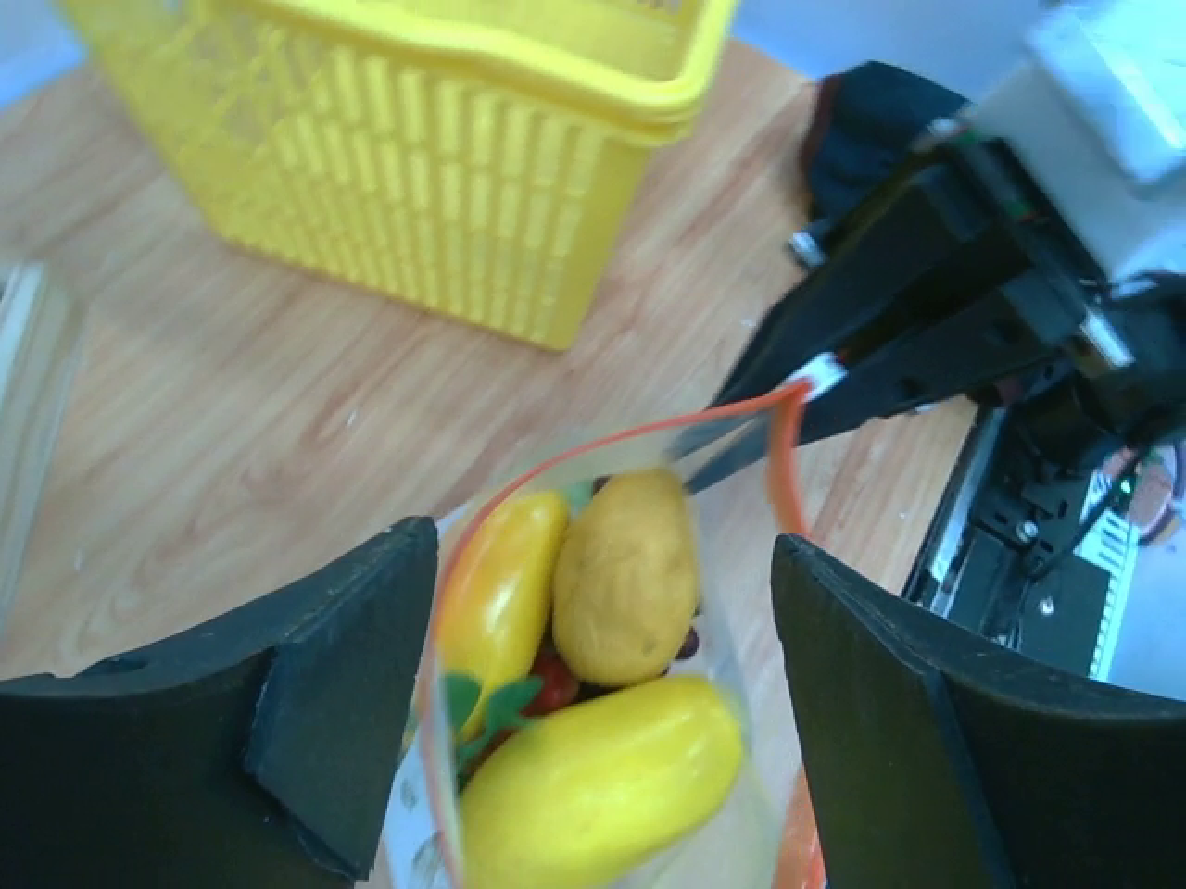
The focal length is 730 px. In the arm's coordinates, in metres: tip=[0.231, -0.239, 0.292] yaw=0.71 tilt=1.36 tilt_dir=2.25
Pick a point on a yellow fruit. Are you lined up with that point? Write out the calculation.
Yellow fruit: at (627, 573)
Spot straight below the gripper: (547, 679)
Offset right in the picture ≈ 0.023 m
Offset up in the picture ≈ 0.030 m
Picture right, in the arm's axes = (cos(yaw), sin(yaw)) = (cos(0.71), sin(0.71)) = (0.758, 0.652)
Picture up, in the arm's axes = (-sin(yaw), cos(yaw)) = (-0.652, 0.758)
Move = offset right × picture right + offset up × picture up = 0.023 × (0.758, 0.652) + 0.030 × (-0.652, 0.758) = (-0.002, 0.038) m
New position = tip + move = (0.231, -0.239) + (-0.002, 0.038) = (0.229, -0.201) m
Distance to move = √((-0.002)² + 0.038²) = 0.038 m
Lined up (within 0.02 m)? 0.038 ≥ 0.02, so no
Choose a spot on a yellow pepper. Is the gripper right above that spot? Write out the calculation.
Yellow pepper: at (495, 597)
Spot straight below the gripper: (547, 679)
Offset right in the picture ≈ -0.023 m
Offset up in the picture ≈ 0.027 m
Picture right, in the arm's axes = (cos(yaw), sin(yaw)) = (cos(0.71), sin(0.71)) = (0.758, 0.652)
Picture up, in the arm's axes = (-sin(yaw), cos(yaw)) = (-0.652, 0.758)
Move = offset right × picture right + offset up × picture up = -0.023 × (0.758, 0.652) + 0.027 × (-0.652, 0.758) = (-0.035, 0.005) m
New position = tip + move = (0.231, -0.239) + (-0.035, 0.005) = (0.196, -0.234) m
Distance to move = √((-0.035)² + 0.005²) = 0.035 m
Lined up (within 0.02 m)? 0.035 ≥ 0.02, so no
